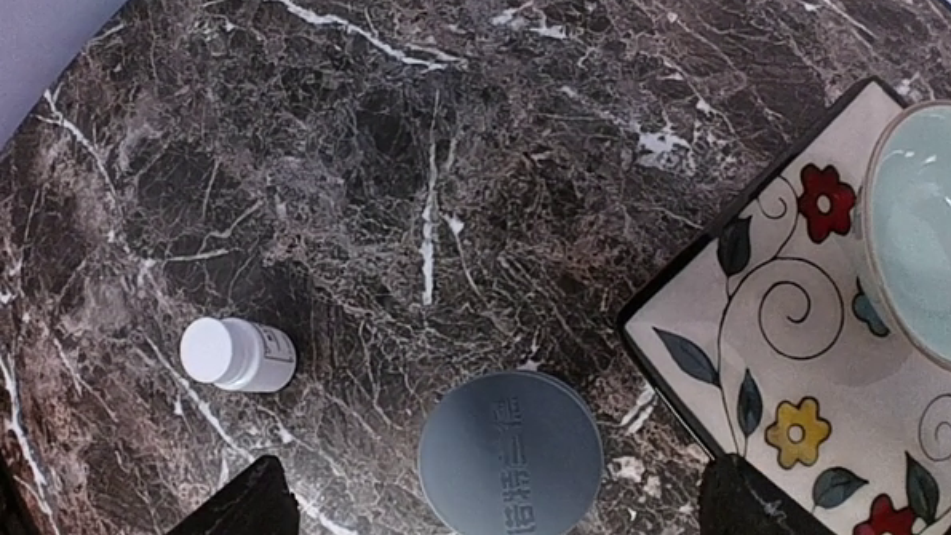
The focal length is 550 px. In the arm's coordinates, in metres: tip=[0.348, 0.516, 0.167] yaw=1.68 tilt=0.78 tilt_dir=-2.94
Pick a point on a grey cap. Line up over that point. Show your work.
Grey cap: at (509, 444)
Spot straight below the gripper: (516, 462)
Gap right in the picture ~ -0.001 m
Gap up in the picture ~ 0.005 m
Picture right, in the arm's axes = (cos(yaw), sin(yaw)) = (cos(1.68), sin(1.68)) = (-0.109, 0.994)
Picture up, in the arm's axes = (-sin(yaw), cos(yaw)) = (-0.994, -0.109)
Move = gap right * picture right + gap up * picture up = -0.001 * (-0.109, 0.994) + 0.005 * (-0.994, -0.109) = (-0.005, -0.002) m
New position = tip + move = (0.348, 0.516) + (-0.005, -0.002) = (0.343, 0.514) m
Length of the move = sqrt((-0.005)**2 + (-0.002)**2) = 0.005 m
Lined up to begin with (within 0.02 m)? 0.005 < 0.02, so yes
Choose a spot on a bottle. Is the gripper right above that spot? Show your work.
Bottle: at (235, 355)
Spot straight below the gripper: (516, 462)
Gap right in the picture ~ -0.119 m
Gap up in the picture ~ 0.030 m
Picture right, in the arm's axes = (cos(yaw), sin(yaw)) = (cos(1.68), sin(1.68)) = (-0.109, 0.994)
Picture up, in the arm's axes = (-sin(yaw), cos(yaw)) = (-0.994, -0.109)
Move = gap right * picture right + gap up * picture up = -0.119 * (-0.109, 0.994) + 0.030 * (-0.994, -0.109) = (-0.017, -0.122) m
New position = tip + move = (0.348, 0.516) + (-0.017, -0.122) = (0.331, 0.394) m
Length of the move = sqrt((-0.017)**2 + (-0.122)**2) = 0.123 m
Lined up (within 0.02 m)? 0.123 >= 0.02, so no
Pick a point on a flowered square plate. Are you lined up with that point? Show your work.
Flowered square plate: at (758, 336)
Spot straight below the gripper: (516, 462)
Gap right in the picture ~ 0.107 m
Gap up in the picture ~ 0.039 m
Picture right, in the arm's axes = (cos(yaw), sin(yaw)) = (cos(1.68), sin(1.68)) = (-0.109, 0.994)
Picture up, in the arm's axes = (-sin(yaw), cos(yaw)) = (-0.994, -0.109)
Move = gap right * picture right + gap up * picture up = 0.107 * (-0.109, 0.994) + 0.039 * (-0.994, -0.109) = (-0.050, 0.102) m
New position = tip + move = (0.348, 0.516) + (-0.050, 0.102) = (0.298, 0.618) m
Length of the move = sqrt((-0.050)**2 + 0.102**2) = 0.114 m
Lined up (within 0.02 m)? 0.114 >= 0.02, so no
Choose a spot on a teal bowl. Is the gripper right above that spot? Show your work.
Teal bowl: at (939, 213)
Spot straight below the gripper: (516, 462)
Gap right in the picture ~ 0.202 m
Gap up in the picture ~ 0.082 m
Picture right, in the arm's axes = (cos(yaw), sin(yaw)) = (cos(1.68), sin(1.68)) = (-0.109, 0.994)
Picture up, in the arm's axes = (-sin(yaw), cos(yaw)) = (-0.994, -0.109)
Move = gap right * picture right + gap up * picture up = 0.202 * (-0.109, 0.994) + 0.082 * (-0.994, -0.109) = (-0.104, 0.192) m
New position = tip + move = (0.348, 0.516) + (-0.104, 0.192) = (0.244, 0.708) m
Length of the move = sqrt((-0.104)**2 + 0.192**2) = 0.218 m
Lined up (within 0.02 m)? 0.218 >= 0.02, so no
